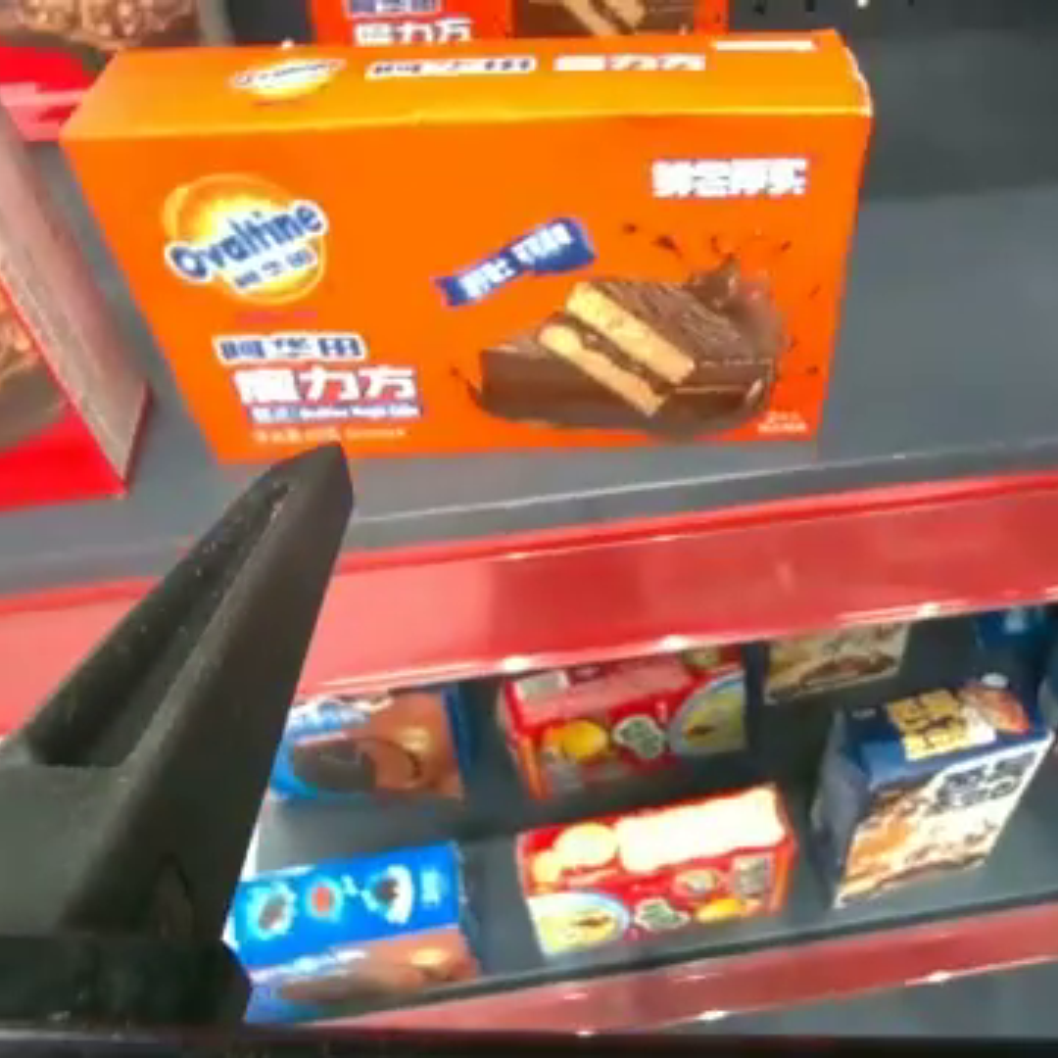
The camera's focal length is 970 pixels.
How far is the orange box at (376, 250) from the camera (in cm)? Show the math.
Actual span ~ 16.8 cm
Opposite edges: (116, 258), (848, 237)
Span in pixels = sqrt((848 - 116)**2 + (258 - 237)**2) = 732 px
Distance = focal length * actual span / span in pixels = 970 * 16.8 / 732 = 22.3 cm
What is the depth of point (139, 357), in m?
0.30
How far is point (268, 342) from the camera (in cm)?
24.2
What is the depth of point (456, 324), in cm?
23.9
